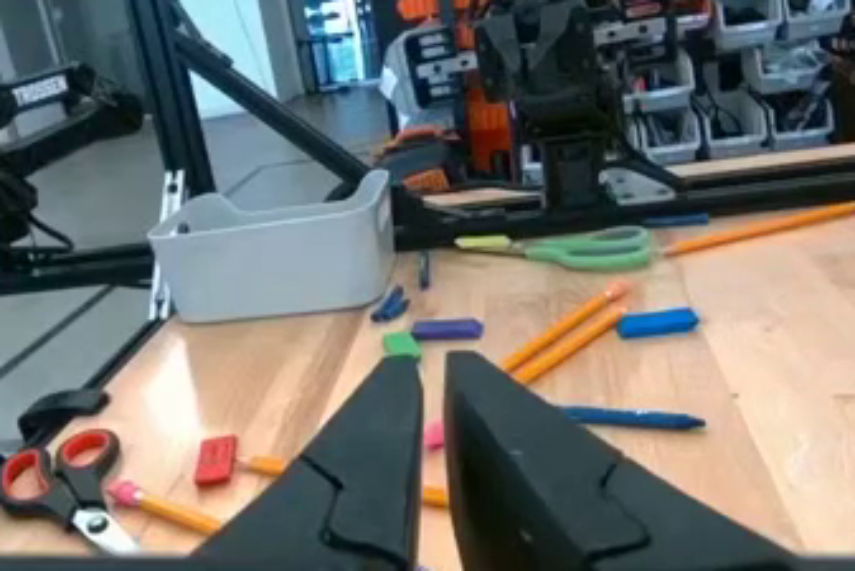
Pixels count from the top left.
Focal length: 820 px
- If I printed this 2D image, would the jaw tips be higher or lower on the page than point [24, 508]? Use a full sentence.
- In the 2D image, the jaw tips appear higher than point [24, 508].
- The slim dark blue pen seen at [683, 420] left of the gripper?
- No
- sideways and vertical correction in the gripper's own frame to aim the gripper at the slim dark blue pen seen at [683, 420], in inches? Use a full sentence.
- The sideways and vertical offset from the gripper's axis to the slim dark blue pen seen at [683, 420] is 6.4 inches to the right and 6.9 inches down.
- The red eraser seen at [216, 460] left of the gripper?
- Yes
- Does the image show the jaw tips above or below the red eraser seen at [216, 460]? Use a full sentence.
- The jaw tips appear above the red eraser seen at [216, 460] in the image.
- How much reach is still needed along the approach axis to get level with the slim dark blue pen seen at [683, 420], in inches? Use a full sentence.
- Ignoring sideways offset, the slim dark blue pen seen at [683, 420] is ahead of the fingertips along the gripper's pointing direction by 10.5 inches.
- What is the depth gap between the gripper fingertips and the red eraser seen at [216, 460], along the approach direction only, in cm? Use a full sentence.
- Along the gripper's pointing direction, the red eraser seen at [216, 460] lies ahead of the fingertips by 29.9 centimetres.
